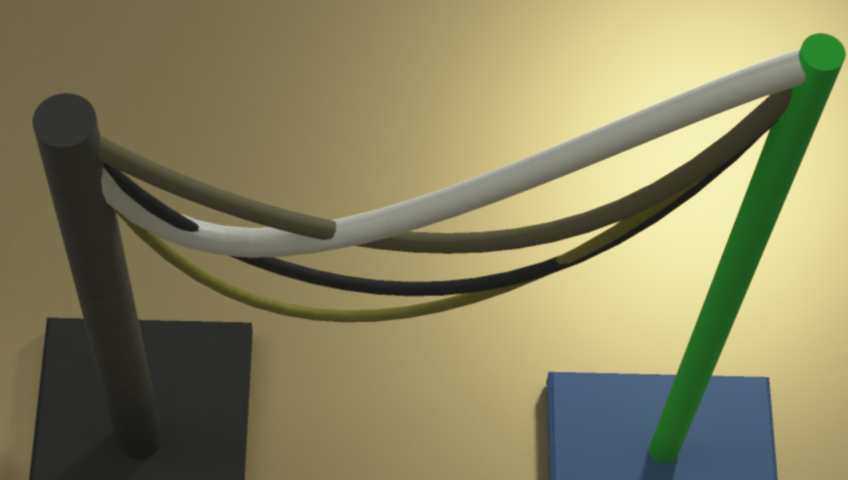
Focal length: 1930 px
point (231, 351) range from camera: 87.2 centimetres
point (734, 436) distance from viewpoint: 86.3 centimetres
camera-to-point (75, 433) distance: 85.1 centimetres
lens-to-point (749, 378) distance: 87.6 centimetres
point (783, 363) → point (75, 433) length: 32.5 centimetres
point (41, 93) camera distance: 95.0 centimetres
